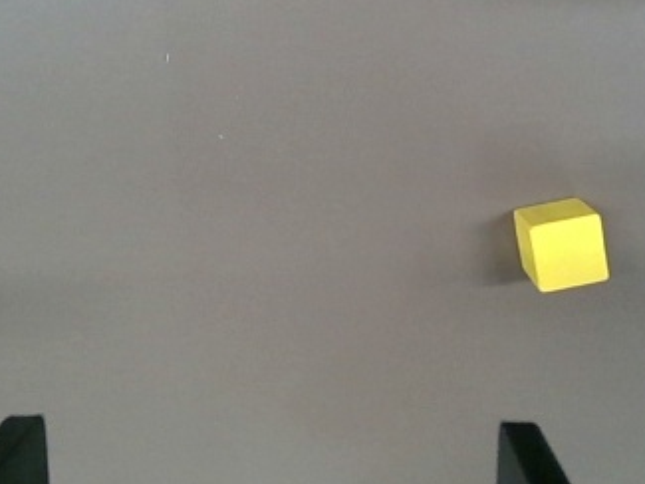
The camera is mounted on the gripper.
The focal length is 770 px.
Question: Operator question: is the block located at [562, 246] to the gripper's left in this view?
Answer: No

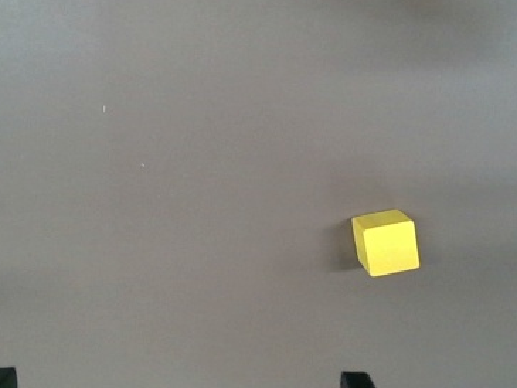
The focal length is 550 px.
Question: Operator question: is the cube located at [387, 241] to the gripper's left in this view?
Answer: No

